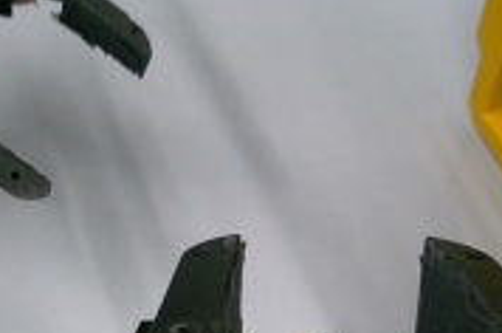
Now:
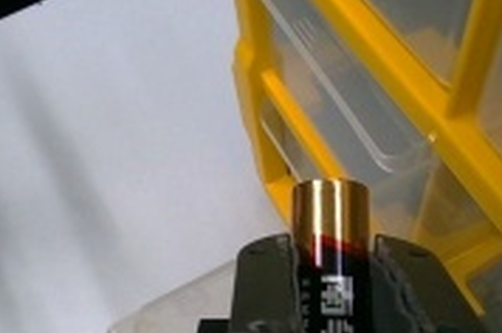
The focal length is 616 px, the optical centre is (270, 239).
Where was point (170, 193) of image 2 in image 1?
[354, 121]
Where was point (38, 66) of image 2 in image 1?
out of view
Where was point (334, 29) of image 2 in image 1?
out of view
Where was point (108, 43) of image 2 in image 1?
out of view
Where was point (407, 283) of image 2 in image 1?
on the gripper
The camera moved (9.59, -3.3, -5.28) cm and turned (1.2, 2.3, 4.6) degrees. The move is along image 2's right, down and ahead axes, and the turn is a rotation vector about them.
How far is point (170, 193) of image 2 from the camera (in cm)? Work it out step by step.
Same point in image 1: (354, 121)
Lens distortion: small
With the camera's turn undone = (354, 121) rotated by (-1.2, -2.3, -4.6) degrees = (320, 129)
Shift in x = 320 − 170 = 150 px
Pixels from centre = 320 − 270 = 50 px
Depth = (focal length × move right − pixels from centre × move ahead) / shift = (616 × 9.59 − 50 × (-5.28)) / 150 = (5907.44 − (-264)) / 150 = 6171.44 / 150 = 41.1 cm
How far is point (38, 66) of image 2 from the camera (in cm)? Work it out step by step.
Same point in image 1: out of view, so can't triangulate
Depth ≈ 47.3 cm
